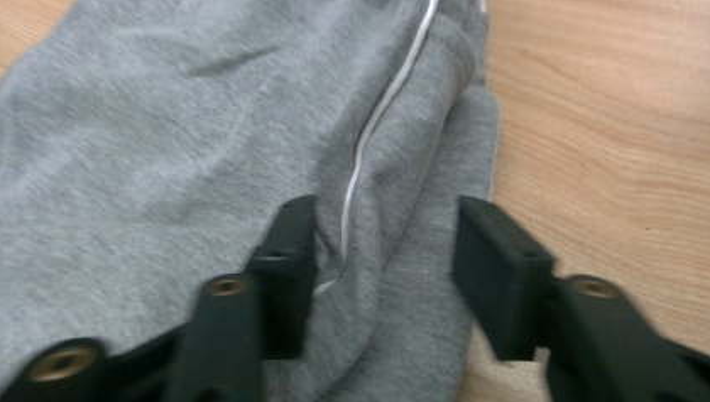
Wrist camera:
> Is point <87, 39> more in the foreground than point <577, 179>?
No
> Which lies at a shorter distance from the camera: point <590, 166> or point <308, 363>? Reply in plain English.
Looks like point <308, 363>.
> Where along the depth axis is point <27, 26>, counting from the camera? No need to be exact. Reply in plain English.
Roughly 200 mm from the viewpoint.
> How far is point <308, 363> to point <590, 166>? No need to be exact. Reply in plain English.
My estimate is 120 mm.
